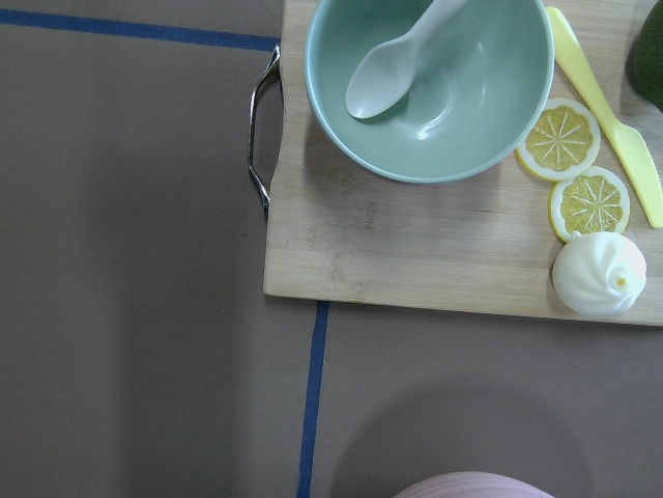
- Give me the range from the camera to the cutting board near [415, 250].
[A] 0.340 metres [B] 0.705 metres
- [A]
- Need depth of pixel [344, 251] from the camera.
[A] 0.220 metres [B] 0.338 metres
- [B]
- Let me know the depth of pixel [589, 134].
[A] 0.603 metres [B] 0.339 metres [C] 1.073 metres
- [B]
- How far from the camera would you say pixel [617, 337] is?
[A] 0.353 metres [B] 0.166 metres [C] 0.751 metres
- [A]
- How far away from the viewer does the mint bowl near [455, 114] sit?
[A] 0.311 metres [B] 0.148 metres
- [A]
- Along the viewing direction, how far away is pixel [57, 75]?
[A] 0.338 metres [B] 0.719 metres
- [A]
- How far apart, point to point, are the mint bowl near [455, 114] and pixel [344, 251]?
[A] 0.234 metres [B] 0.117 metres
- [B]
